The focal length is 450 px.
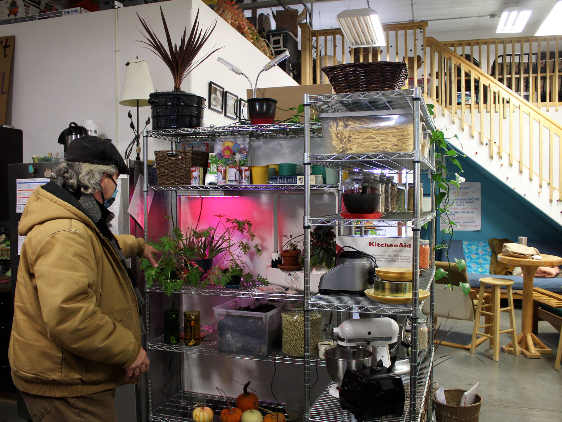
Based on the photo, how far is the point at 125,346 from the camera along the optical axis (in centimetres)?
169

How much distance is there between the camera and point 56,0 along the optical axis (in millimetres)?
4321

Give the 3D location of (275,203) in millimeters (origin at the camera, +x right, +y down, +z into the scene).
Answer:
(-37, -46, 2893)

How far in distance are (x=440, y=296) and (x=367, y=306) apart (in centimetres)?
290

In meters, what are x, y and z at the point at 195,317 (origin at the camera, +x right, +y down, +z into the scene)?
(-0.51, 0.64, 2.70)

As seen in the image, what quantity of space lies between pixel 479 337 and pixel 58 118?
185 inches

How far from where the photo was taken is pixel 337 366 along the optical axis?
216cm

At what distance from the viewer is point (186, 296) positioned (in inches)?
120

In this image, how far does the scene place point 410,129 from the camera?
200 cm

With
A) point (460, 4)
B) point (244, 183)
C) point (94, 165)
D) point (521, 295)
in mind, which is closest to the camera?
point (94, 165)

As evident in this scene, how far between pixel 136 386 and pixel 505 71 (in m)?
7.03

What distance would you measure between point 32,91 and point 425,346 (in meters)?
3.36

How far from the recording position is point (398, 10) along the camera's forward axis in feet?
24.2

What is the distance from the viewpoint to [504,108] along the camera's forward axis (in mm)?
6273

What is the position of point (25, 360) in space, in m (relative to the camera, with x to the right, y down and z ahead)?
(-0.94, 0.55, 1.63)

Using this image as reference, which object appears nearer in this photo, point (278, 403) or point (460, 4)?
point (278, 403)

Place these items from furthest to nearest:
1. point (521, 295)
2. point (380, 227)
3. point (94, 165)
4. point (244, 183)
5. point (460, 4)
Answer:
point (460, 4) > point (521, 295) > point (244, 183) > point (380, 227) > point (94, 165)

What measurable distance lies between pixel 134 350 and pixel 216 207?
1415mm

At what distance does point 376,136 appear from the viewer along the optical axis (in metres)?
2.03

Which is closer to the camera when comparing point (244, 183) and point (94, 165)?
point (94, 165)

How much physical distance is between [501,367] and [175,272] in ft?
10.9

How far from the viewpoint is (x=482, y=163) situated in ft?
19.8

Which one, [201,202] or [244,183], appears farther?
[201,202]
